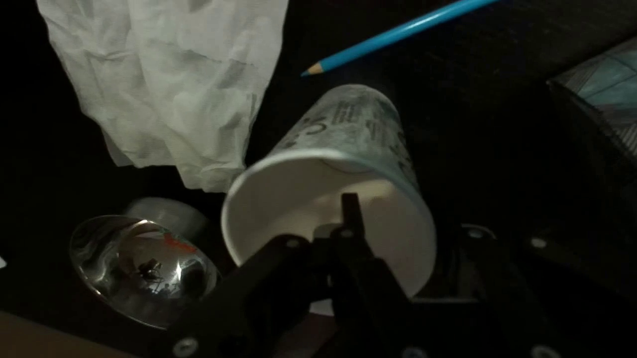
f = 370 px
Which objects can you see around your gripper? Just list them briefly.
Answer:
Paper cup, crumpled white paper, blue pencil, shiny metallic object
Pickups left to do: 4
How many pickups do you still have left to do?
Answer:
4 pickups
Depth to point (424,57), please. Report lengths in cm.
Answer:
21.0 centimetres.
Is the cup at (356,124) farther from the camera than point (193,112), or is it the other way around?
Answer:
Point (193,112).
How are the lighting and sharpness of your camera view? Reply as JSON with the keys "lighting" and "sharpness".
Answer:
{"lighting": "dim", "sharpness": "slightly soft"}
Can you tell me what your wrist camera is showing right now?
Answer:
My dark gripper is reaching toward the open mouth of a white paper cup lying on its side on a dark surface, with crumpled white paper, a blue pencil and a shiny metallic object around it.
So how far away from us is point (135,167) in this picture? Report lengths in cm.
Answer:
29.4 centimetres.
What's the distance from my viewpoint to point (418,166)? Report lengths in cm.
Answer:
25.0 centimetres.
